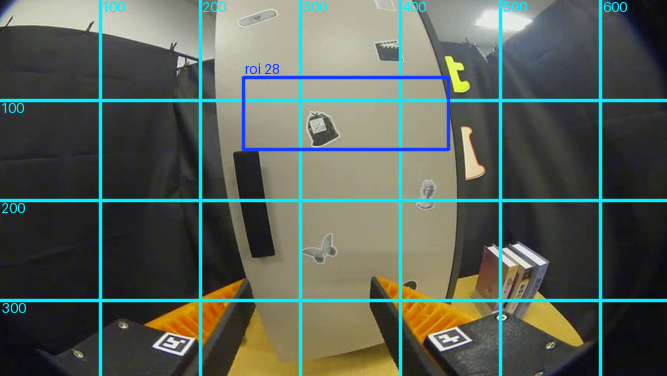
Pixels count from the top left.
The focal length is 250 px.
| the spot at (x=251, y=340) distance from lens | 538 millimeters |
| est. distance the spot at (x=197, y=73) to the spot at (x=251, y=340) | 1326 millimeters |
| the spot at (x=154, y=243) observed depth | 781 millimeters |
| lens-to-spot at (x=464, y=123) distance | 1057 millimeters |
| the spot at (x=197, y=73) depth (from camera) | 1000 millimeters |
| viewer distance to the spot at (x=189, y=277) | 890 millimeters |
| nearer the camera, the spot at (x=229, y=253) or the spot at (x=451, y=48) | the spot at (x=229, y=253) |
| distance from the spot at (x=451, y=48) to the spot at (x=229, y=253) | 1655 millimeters |
